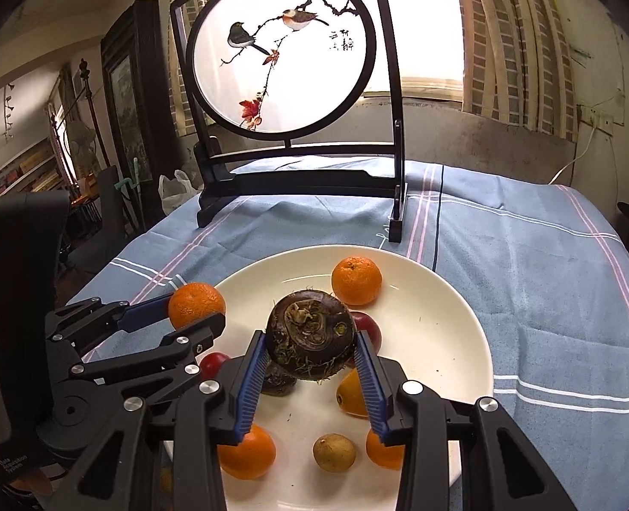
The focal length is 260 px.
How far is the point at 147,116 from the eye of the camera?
1.105 metres

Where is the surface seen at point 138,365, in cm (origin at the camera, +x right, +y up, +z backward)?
(-8.3, -5.0, -9.5)

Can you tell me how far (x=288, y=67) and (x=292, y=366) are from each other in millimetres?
378

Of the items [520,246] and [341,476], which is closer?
[341,476]

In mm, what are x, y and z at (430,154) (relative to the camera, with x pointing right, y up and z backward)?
(454, 403, -912)

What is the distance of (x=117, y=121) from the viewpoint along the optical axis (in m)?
1.243

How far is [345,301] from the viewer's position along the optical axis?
0.234m

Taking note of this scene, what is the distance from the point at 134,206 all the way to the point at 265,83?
5.663ft

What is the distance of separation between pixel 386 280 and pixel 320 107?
10.26 inches

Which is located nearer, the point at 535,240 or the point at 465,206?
the point at 535,240

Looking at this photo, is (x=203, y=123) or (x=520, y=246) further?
(x=203, y=123)

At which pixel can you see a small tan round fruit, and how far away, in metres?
(334, 453), 0.120 metres

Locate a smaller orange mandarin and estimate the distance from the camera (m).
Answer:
[356,280], 0.223 m

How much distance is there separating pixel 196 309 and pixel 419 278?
7.39 inches

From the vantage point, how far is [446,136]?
33.19 inches

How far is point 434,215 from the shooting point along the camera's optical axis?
36.6 cm

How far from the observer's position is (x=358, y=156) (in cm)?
58.4

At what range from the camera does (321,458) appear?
0.121m

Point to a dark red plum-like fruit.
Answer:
[368, 326]

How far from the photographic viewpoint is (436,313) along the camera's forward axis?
0.205 m
